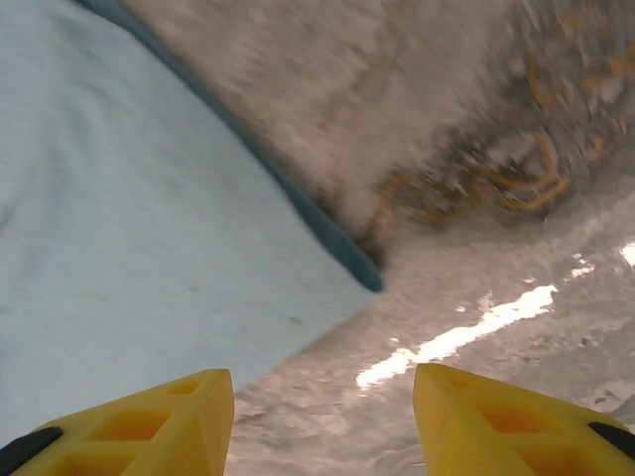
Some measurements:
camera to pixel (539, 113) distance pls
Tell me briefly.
In camera coordinates, pixel (539, 113) has a depth of 0.094 meters.
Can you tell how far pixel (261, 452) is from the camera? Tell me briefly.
Seen from the camera, pixel (261, 452) lies at a depth of 0.188 meters.
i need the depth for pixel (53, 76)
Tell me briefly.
Pixel (53, 76) appears at a camera distance of 0.137 meters.
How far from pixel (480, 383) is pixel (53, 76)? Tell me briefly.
Measured in 3D, the distance from pixel (53, 76) to pixel (480, 383) is 0.165 meters.
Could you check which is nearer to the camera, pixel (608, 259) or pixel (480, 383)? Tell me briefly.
From the camera's viewpoint, the closer of pixel (608, 259) and pixel (480, 383) is pixel (480, 383).
